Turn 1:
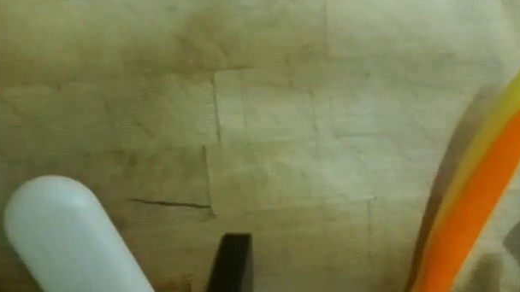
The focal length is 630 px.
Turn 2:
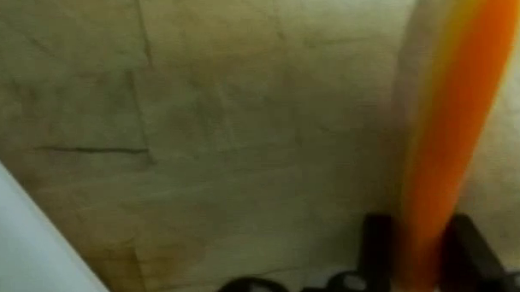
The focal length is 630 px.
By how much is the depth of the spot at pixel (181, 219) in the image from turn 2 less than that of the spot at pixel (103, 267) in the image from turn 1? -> 1.3 inches
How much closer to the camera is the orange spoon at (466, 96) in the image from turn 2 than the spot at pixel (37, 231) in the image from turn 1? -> 2.6 inches
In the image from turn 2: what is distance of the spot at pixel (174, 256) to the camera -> about 6.7 inches
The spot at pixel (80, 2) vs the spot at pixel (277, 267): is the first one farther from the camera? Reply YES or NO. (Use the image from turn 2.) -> NO
